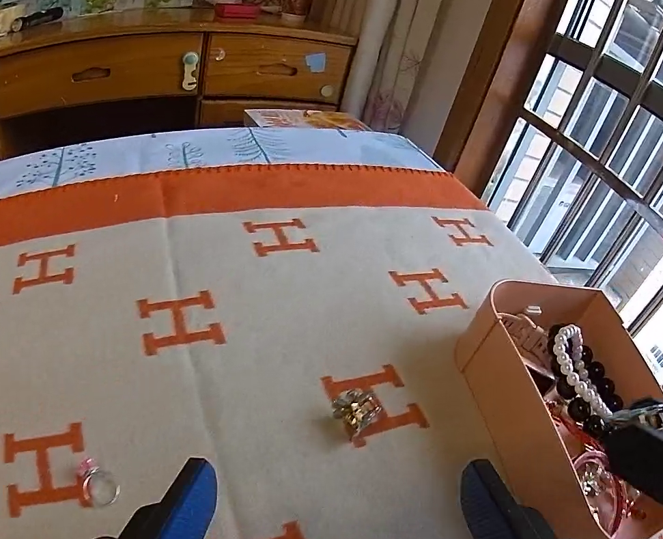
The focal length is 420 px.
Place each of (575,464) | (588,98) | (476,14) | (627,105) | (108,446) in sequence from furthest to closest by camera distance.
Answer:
(476,14)
(588,98)
(627,105)
(575,464)
(108,446)

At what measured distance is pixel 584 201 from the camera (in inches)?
26.55

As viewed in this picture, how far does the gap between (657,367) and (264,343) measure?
25.79 inches

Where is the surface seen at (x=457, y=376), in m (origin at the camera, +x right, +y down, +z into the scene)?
(0.078, 0.063, 0.243)

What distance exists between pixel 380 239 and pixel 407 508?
215 millimetres

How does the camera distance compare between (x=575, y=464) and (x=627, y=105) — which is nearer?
(x=575, y=464)

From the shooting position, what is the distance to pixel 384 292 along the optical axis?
0.289m

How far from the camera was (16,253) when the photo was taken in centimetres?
24.6

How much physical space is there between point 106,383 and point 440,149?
2.904 feet

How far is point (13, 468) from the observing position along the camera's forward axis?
0.139m

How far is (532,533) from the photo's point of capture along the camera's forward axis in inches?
2.72

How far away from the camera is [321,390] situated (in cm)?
21.5

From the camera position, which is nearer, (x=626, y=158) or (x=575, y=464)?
(x=575, y=464)

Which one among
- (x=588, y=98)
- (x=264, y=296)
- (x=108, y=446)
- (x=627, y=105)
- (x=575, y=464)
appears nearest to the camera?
(x=108, y=446)

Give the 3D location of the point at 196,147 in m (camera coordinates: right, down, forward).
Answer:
(-0.138, -0.131, 0.411)

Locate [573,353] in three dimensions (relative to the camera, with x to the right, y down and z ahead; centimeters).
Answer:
(17.4, 5.3, 26.2)

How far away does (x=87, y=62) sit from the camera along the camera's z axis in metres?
0.720

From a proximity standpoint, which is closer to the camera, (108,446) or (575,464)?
(108,446)

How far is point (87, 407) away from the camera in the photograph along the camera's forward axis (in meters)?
0.175

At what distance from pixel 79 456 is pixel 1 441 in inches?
1.87

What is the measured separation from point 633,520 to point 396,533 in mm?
167

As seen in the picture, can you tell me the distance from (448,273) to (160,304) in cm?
21.5

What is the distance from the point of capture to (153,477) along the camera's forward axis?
158 mm
